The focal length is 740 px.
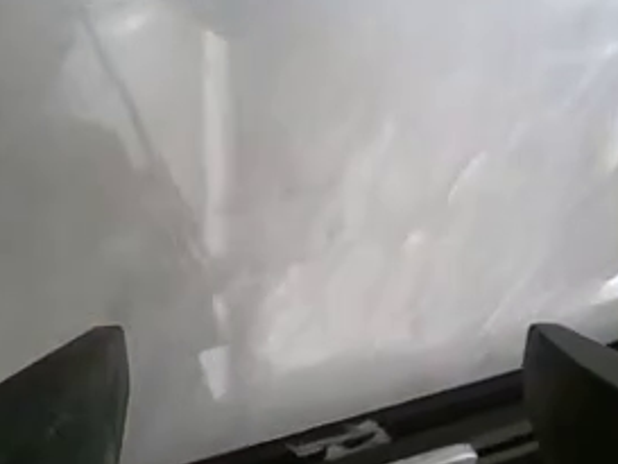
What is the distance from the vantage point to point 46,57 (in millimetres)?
111

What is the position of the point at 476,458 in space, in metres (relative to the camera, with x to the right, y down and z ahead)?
(0.048, 0.065, 0.214)

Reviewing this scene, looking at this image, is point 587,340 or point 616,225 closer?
point 587,340

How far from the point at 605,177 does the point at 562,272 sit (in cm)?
3.3

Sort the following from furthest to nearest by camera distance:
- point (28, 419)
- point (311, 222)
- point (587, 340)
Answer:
point (311, 222) → point (587, 340) → point (28, 419)

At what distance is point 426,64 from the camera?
0.143 metres

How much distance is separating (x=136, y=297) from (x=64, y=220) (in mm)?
26

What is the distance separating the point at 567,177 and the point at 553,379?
0.094 metres

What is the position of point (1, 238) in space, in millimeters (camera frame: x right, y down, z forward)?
(-55, 1, 128)

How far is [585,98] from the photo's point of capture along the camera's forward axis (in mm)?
168

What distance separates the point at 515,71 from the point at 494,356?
10.0 cm

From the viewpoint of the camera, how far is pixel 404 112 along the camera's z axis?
148 mm

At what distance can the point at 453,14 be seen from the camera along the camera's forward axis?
13.8 cm

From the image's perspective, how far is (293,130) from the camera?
5.50 inches

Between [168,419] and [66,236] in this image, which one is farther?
[168,419]

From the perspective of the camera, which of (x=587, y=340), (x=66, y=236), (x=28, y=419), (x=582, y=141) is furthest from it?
(x=582, y=141)

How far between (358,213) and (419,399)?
0.271 feet

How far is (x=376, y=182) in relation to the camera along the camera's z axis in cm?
15.8

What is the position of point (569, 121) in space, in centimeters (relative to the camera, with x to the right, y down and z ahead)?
(5.9, -2.5, 17.1)

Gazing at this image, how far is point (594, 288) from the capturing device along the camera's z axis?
223mm

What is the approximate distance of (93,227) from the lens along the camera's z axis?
5.29 inches

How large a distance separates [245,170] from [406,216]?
0.044 m

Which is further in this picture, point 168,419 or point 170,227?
point 168,419
